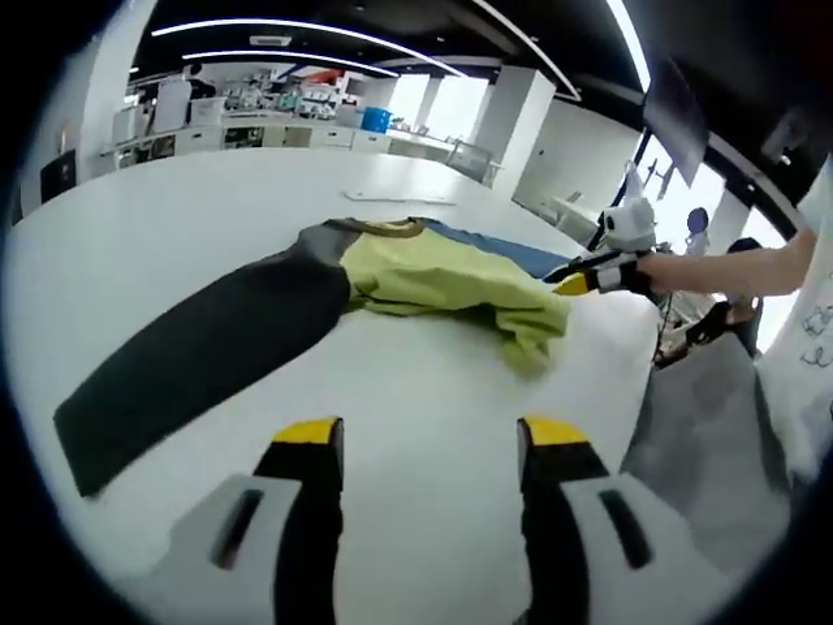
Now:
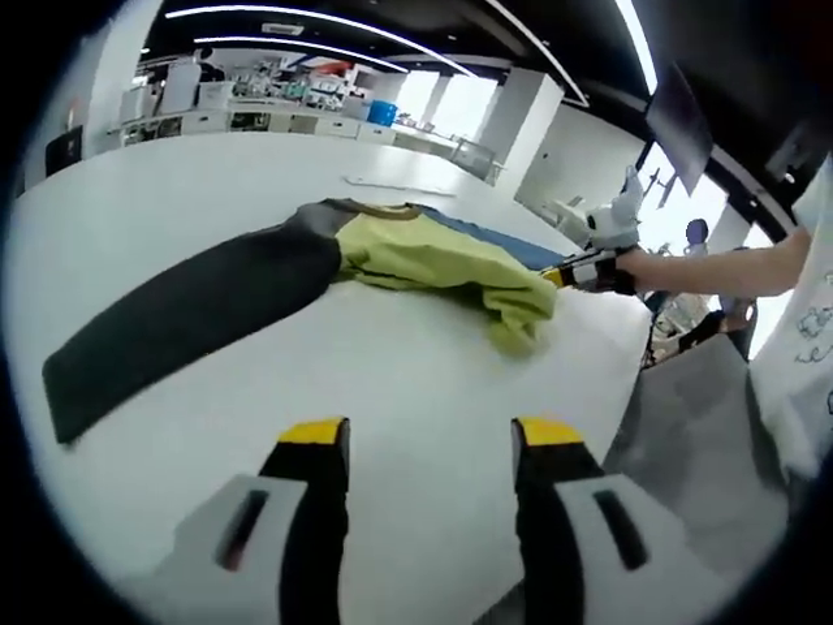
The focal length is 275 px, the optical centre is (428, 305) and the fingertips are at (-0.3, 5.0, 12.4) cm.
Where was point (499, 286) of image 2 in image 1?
[513, 307]
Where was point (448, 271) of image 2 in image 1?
[459, 293]
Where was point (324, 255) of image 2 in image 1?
[332, 285]
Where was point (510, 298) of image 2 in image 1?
[525, 319]
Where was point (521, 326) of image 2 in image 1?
[535, 345]
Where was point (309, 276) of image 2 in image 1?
[317, 308]
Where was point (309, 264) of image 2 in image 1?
[316, 295]
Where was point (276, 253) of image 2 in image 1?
[282, 285]
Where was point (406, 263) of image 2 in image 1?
[416, 288]
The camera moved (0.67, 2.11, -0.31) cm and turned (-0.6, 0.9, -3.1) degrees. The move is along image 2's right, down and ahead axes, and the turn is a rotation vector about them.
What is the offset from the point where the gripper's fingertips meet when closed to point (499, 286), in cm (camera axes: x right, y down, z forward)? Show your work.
In image 1: (513, 307)
Lens distortion: small
With the camera's turn undone = (513, 307) rotated by (0.6, -0.9, 3.1) degrees = (508, 309)
Shift in y = 309 - 286 = 23 px
Pixels from centre = 309 - 305 = 4 px
Depth = (focal length * move down - pixels from centre * move ahead) / shift = (275 * 2.11 - 4 * (-0.31)) / 23 = (580.25 - (-1.24)) / 23 = 581.49 / 23 = 25.3 cm
Right of the camera: about 6.7 cm
Down from the camera: about -1.8 cm
From the fingertips = (right, down, depth) - fingertips = (6.7, -1.8, 25.3) - (-0.3, 5.0, 12.4) = (7.0, -6.8, 12.9) cm
Between the fingers? no
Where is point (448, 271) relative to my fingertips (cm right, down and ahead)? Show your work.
In image 1: (459, 293)
Lens distortion: small
With the camera's turn undone = (459, 293) rotated by (0.6, -0.9, 3.1) degrees = (455, 292)
Shift in y = 292 - 271 = 21 px
Pixels from centre = 292 - 305 = -13 px
Depth = (focal length * move down - pixels from centre * move ahead) / shift = (275 * 2.11 - (-13) * (-0.31)) / 21 = (580.25 - 4.03) / 21 = 576.22 / 21 = 27.4 cm
Right of the camera = (x - centre x) * depth / focal length = (448 - 428) * 27.4 / 275 = 2.0 cm
Down from the camera = (y - centre y) * depth / focal length = (271 - 305) * 27.4 / 275 = -3.4 cm
From the fingertips = (right, down, depth) - fingertips = (2.0, -3.4, 27.4) - (-0.3, 5.0, 12.4) = (2.3, -8.4, 15.0) cm
Between the fingers? no
